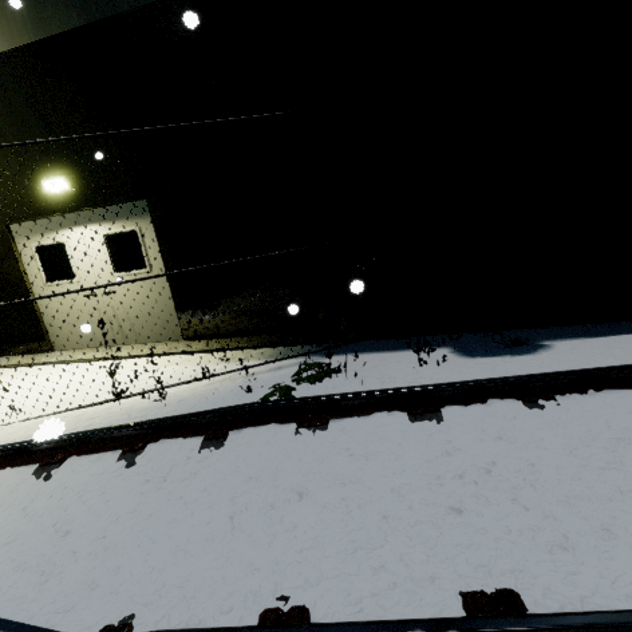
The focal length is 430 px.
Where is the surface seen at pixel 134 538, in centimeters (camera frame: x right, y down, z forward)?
(-109, 135, 257)

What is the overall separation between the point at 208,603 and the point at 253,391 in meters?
2.58

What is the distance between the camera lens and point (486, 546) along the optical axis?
204 centimetres

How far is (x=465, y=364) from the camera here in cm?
431

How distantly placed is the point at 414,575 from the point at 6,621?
1.94 m

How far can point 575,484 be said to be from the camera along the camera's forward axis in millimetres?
2386

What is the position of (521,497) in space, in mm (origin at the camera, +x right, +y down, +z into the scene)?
(1163, 1027, 2342)

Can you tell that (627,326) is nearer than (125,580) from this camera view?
No

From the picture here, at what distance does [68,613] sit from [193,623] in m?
0.70

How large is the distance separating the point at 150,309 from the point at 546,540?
7217 mm

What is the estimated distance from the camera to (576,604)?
169cm

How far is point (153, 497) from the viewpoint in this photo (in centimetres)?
298

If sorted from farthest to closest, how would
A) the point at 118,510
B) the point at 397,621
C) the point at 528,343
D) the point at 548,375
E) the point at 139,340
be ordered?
1. the point at 139,340
2. the point at 528,343
3. the point at 548,375
4. the point at 118,510
5. the point at 397,621

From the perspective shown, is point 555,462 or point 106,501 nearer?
point 555,462

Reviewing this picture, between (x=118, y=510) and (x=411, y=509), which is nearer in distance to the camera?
(x=411, y=509)

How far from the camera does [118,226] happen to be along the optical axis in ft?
24.7

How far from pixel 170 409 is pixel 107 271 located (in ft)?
14.7

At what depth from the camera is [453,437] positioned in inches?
120

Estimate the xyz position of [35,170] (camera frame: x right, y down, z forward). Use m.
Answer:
(-4.75, -2.45, 7.54)

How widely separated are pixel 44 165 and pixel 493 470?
8229 millimetres

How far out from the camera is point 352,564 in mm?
2079

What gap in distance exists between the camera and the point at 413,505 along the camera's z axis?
2.45m

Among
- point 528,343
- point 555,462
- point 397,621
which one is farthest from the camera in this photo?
point 528,343
